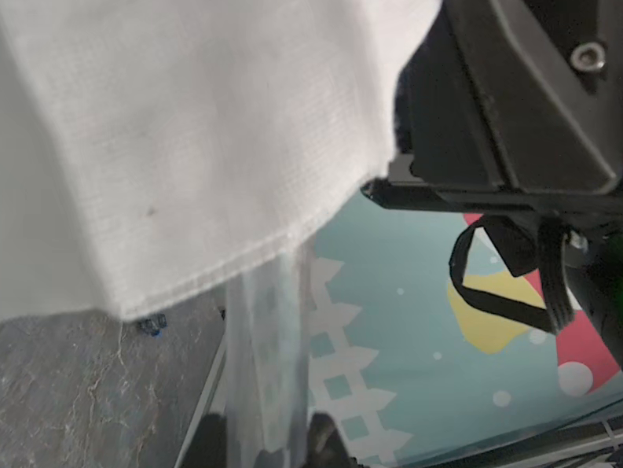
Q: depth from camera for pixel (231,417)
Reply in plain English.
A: About 8.8 centimetres from the camera.
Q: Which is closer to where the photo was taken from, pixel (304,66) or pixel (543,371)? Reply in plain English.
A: pixel (304,66)
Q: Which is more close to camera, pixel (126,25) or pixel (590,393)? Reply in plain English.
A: I'd say pixel (126,25).
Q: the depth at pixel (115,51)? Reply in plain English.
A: 6.5 centimetres.
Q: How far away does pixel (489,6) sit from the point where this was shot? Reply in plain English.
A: Approximately 9.2 centimetres.
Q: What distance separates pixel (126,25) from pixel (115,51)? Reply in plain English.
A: Roughly 0.4 centimetres.
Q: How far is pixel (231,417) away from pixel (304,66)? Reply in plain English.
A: Looks like 5.3 centimetres.
